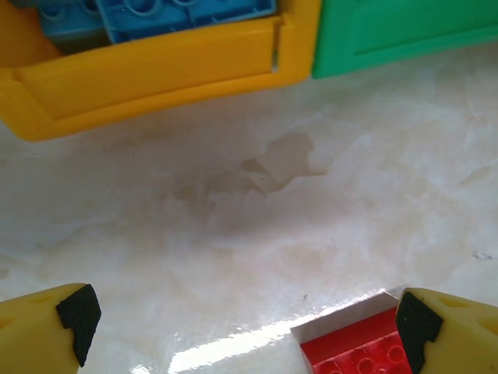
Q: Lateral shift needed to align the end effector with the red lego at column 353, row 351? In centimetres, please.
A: 5.3 cm right
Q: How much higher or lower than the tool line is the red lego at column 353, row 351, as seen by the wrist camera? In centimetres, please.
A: 6.5 cm down
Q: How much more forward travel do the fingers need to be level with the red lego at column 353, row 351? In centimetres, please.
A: 3.0 cm
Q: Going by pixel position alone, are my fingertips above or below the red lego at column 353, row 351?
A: above
